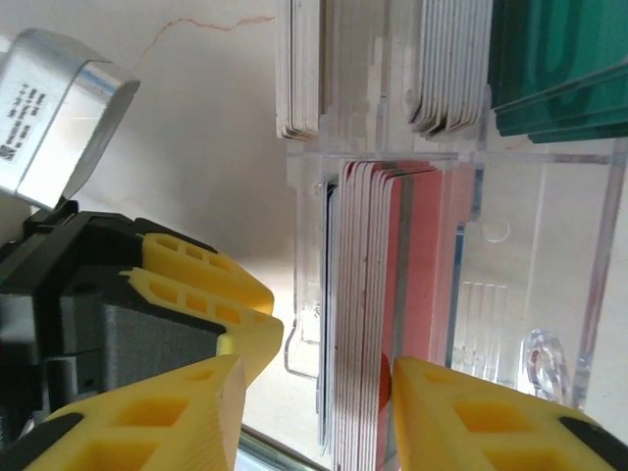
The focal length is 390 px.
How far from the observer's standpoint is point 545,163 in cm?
15.0

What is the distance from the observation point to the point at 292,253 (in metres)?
0.200

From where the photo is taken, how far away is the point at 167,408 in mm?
72

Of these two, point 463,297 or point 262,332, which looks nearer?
point 262,332

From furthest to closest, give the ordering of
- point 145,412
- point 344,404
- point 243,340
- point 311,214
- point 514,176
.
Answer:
point 311,214
point 514,176
point 243,340
point 344,404
point 145,412

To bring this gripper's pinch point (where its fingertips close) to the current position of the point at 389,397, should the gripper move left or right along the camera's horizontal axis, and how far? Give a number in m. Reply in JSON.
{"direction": "right", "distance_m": 0.019}

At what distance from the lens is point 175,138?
216mm

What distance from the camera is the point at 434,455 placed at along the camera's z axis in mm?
63

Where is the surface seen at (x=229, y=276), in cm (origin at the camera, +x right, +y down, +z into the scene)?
(-3.7, 1.8, 17.1)

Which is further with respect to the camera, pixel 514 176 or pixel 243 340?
pixel 514 176

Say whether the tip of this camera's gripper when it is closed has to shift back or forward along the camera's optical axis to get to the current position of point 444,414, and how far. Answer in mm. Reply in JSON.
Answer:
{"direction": "back", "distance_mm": 29}

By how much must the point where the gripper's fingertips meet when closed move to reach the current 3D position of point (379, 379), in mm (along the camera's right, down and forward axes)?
(15, 2, 2)

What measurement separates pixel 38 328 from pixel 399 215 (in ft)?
0.346

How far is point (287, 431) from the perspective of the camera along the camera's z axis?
8.85 inches

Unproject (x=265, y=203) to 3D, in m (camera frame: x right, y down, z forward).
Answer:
(-0.024, -0.017, 0.201)

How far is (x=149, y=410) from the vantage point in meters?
0.072

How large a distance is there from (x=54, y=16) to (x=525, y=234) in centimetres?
29.1

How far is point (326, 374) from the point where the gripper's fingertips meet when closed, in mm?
20

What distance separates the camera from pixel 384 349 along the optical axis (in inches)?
3.75

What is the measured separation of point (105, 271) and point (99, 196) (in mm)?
144

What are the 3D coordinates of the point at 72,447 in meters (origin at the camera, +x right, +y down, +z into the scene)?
(-0.035, 0.031, 0.056)

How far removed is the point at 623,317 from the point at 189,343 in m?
0.163

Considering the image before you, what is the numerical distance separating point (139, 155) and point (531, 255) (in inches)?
8.40

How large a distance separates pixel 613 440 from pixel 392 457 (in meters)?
0.061

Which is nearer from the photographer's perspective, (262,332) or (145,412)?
(145,412)

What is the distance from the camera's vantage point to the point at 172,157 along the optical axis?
8.65 inches

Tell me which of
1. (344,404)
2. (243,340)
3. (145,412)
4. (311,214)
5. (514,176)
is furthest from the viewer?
(311,214)
